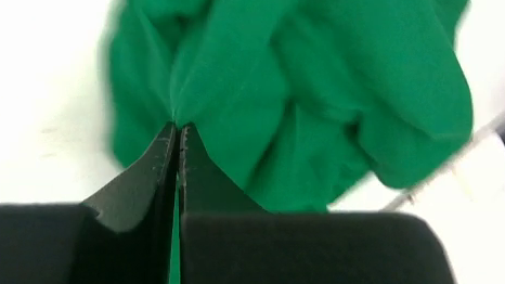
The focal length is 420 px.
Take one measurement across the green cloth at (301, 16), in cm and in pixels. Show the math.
Actual size ≈ 21.6 cm
Opposite edges: (117, 16), (460, 16)
Size in pixels = 460 - 117 = 343 px
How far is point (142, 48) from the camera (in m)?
0.25
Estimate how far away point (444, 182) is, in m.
0.32
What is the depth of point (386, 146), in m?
0.25
